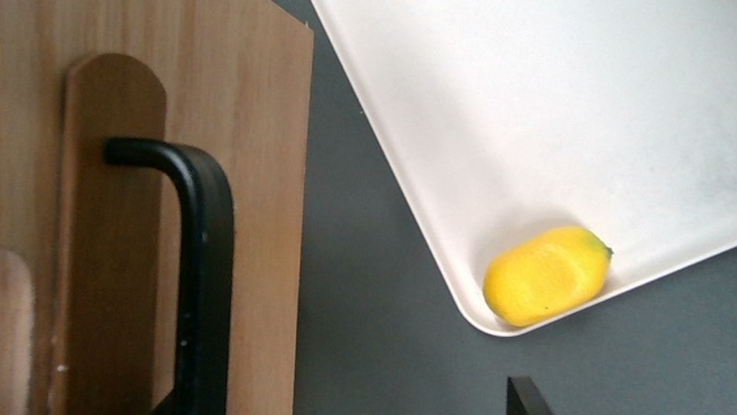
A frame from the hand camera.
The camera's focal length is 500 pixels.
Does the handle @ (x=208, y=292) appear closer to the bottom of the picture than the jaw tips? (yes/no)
no
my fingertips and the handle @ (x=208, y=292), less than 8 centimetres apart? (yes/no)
yes
